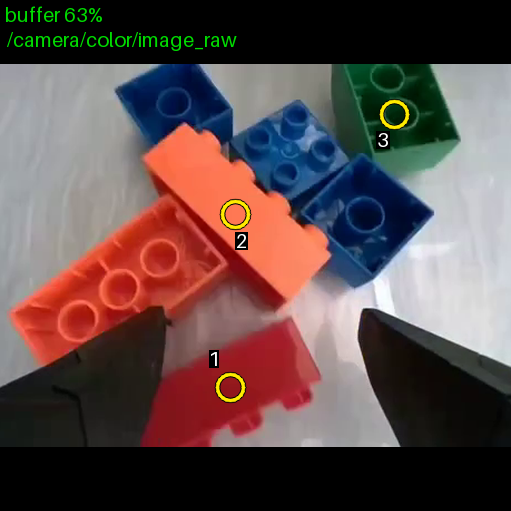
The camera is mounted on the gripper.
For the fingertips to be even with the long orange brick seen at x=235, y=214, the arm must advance 1.1 centimetres.
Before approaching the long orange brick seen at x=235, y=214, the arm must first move 0.9 centimetres left and 3.1 centimetres up.
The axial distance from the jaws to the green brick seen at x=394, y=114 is 4.4 centimetres.
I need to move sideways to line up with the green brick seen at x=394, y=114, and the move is 4.9 centimetres right.
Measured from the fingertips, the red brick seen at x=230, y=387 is 2.2 centimetres away.
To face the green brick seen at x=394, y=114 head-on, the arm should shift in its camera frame up.
